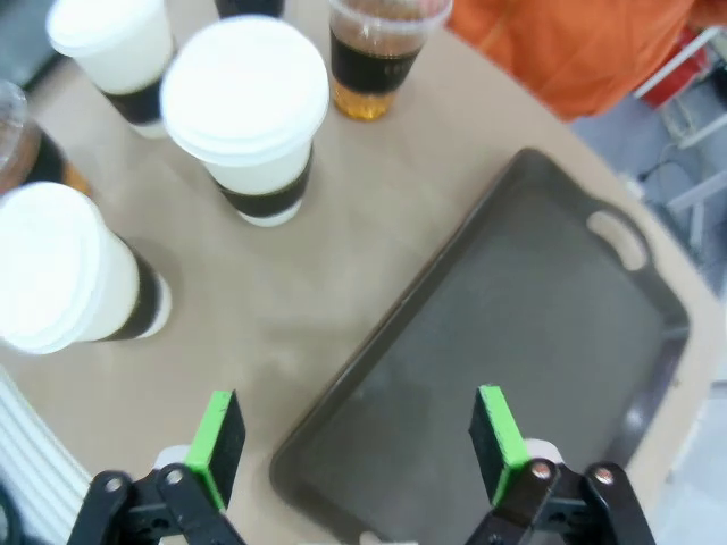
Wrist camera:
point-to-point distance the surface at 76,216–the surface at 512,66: 52.6 centimeters.
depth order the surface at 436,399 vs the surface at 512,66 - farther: The surface at 512,66.
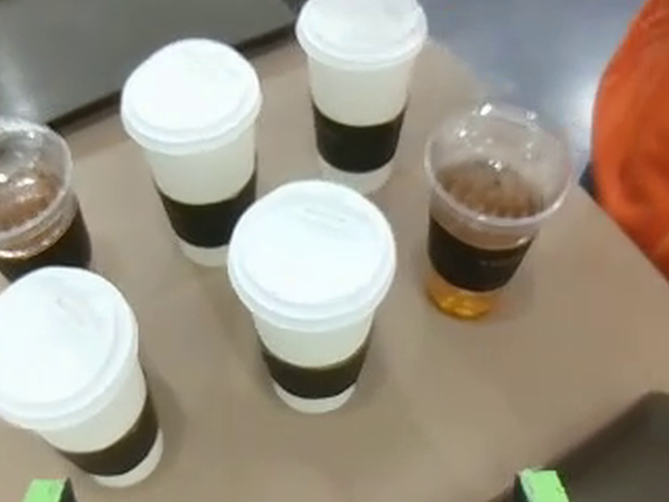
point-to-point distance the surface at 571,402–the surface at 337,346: 20.8 centimeters.
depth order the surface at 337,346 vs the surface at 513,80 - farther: The surface at 513,80.
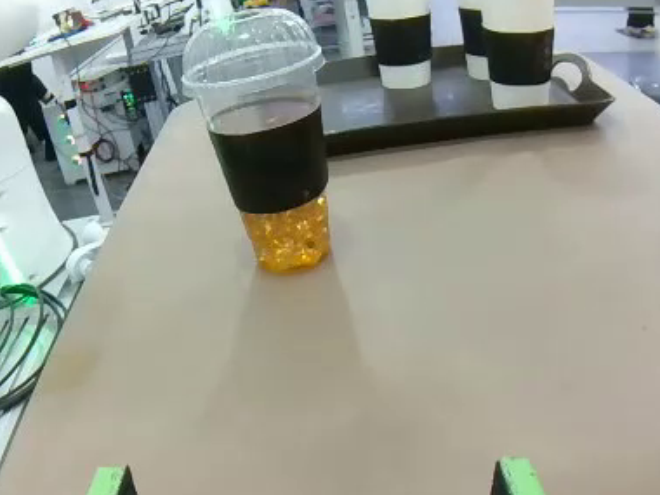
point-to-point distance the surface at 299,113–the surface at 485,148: 26.5 centimeters.
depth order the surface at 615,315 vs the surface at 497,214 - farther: The surface at 497,214.
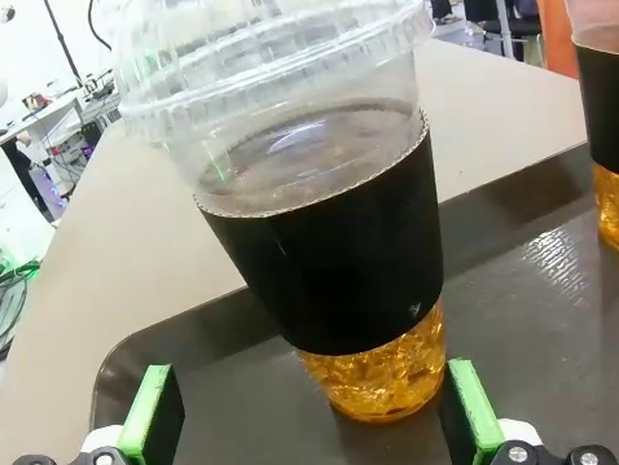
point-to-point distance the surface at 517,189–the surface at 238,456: 20.9 centimeters.
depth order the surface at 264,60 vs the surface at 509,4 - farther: The surface at 509,4.
